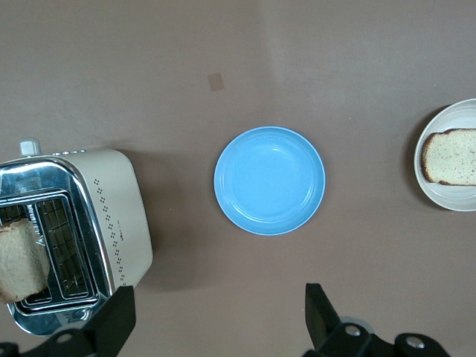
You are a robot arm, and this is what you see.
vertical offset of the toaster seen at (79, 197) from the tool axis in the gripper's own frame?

Up: 2.4 cm.

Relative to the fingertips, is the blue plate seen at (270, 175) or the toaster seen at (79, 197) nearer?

The toaster.

